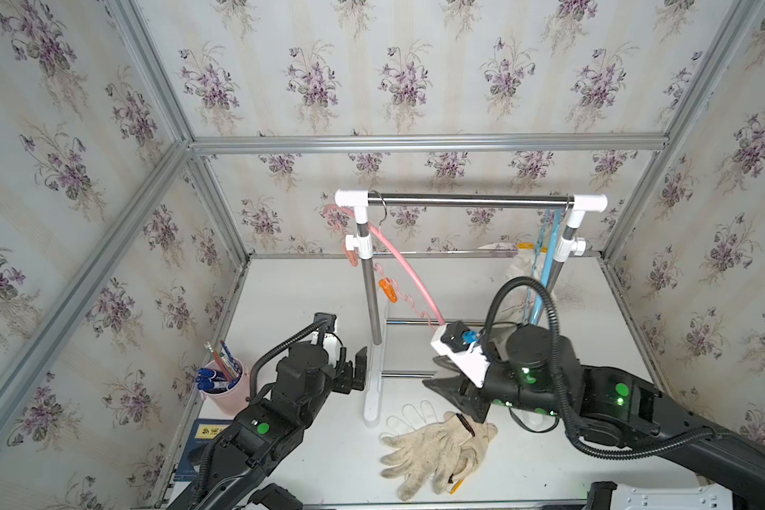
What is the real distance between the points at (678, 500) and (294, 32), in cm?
108.3
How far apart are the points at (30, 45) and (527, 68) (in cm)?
89.5
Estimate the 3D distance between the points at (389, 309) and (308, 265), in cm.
35.8
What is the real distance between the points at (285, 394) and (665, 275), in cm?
100.1
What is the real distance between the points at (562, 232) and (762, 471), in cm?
41.5
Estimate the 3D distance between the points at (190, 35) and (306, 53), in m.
0.231
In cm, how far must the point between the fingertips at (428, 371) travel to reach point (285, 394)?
21.2
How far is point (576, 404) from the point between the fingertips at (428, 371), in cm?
22.4
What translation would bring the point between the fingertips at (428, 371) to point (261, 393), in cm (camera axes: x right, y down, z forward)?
-24.7, 2.5, -3.5
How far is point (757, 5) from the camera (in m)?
0.743
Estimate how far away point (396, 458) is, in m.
0.830
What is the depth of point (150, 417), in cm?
84.7
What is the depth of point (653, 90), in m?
0.903
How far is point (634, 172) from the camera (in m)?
1.059
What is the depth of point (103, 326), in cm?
72.3
